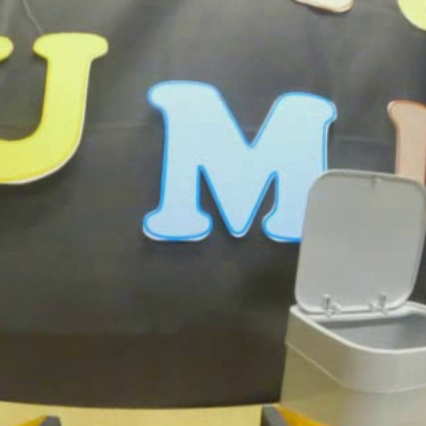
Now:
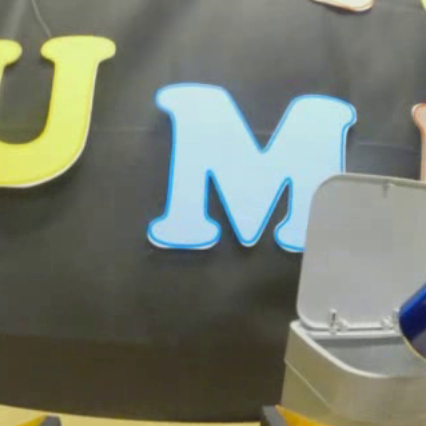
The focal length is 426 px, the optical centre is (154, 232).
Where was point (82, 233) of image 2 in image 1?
[78, 227]
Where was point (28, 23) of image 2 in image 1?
[19, 19]
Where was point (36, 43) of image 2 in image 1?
[28, 40]
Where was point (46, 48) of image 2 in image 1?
[38, 45]
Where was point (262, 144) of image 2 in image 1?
[250, 140]
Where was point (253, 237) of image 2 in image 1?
[242, 228]
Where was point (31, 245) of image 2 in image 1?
[27, 240]
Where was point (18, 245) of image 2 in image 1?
[14, 241]
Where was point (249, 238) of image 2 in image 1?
[238, 229]
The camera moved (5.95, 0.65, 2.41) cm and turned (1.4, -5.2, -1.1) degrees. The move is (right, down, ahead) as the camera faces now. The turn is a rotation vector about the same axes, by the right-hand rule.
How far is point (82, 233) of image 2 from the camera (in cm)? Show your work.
Match in image 1: (78, 227)
Lens distortion: small
Corrected for the turn = (78, 227) rotated by (-1.4, 5.2, 1.1) degrees = (117, 236)
Parallax in x = 117 - 82 = 35 px
Pixels from centre = 117 - 154 = -37 px
Depth = (focal length * move right - pixels from centre * move ahead) / parallax = (426 * 5.95 - (-37) * 2.41) / 35 = (2534.7 - (-89.17)) / 35 = 2623.87 / 35 = 75.0 cm
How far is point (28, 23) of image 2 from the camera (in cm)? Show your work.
Match in image 1: (19, 19)
Lens distortion: too large to triangulate
Depth ~ 76.2 cm
